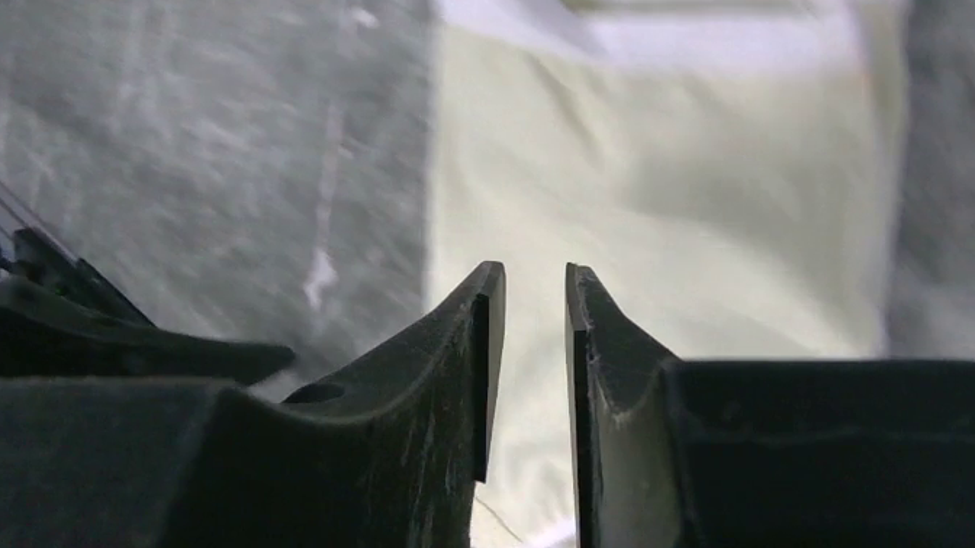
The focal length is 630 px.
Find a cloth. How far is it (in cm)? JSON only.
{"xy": [669, 129], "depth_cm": 18.8}
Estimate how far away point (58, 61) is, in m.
0.414
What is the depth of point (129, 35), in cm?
35.8
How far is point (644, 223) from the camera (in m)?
0.199
